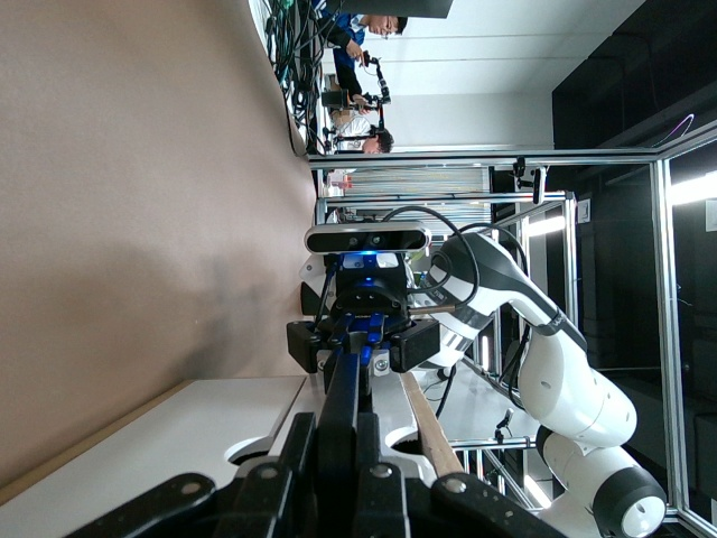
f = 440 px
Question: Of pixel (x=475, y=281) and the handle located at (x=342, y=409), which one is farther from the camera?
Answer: Pixel (x=475, y=281).

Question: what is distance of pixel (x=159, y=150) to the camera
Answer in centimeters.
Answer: ~36.6 cm.

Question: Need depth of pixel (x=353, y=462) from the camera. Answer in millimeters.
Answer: ~133 mm.

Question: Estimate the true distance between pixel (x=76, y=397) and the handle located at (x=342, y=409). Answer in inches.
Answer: ~7.6 in.

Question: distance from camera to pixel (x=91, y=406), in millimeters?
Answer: ~266 mm.

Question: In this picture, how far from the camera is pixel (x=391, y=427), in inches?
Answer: ~8.7 in.

